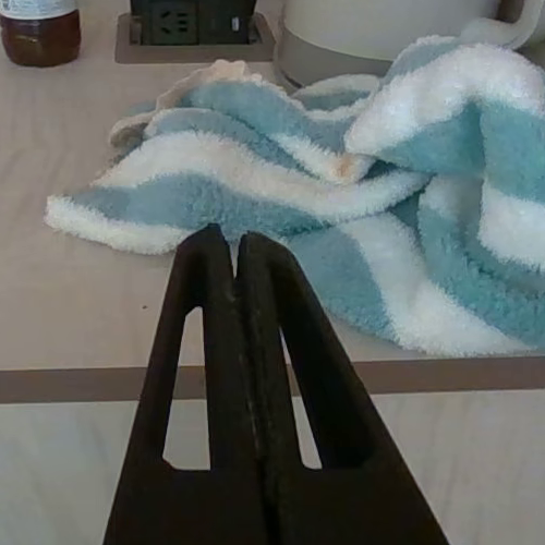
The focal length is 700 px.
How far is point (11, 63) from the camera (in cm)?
57.2
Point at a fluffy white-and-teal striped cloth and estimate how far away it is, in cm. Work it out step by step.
Position in the image: (508, 219)
Edges: (370, 333), (467, 45)
Span in pixels = sqrt((467 - 370)**2 + (333 - 45)**2) = 304 px
True span ~ 12.2 cm
Depth = focal length * true span / span in pixels = 700 * 12.2 / 304 = 28.1 cm
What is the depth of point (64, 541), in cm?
36.7
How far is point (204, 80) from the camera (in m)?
0.401
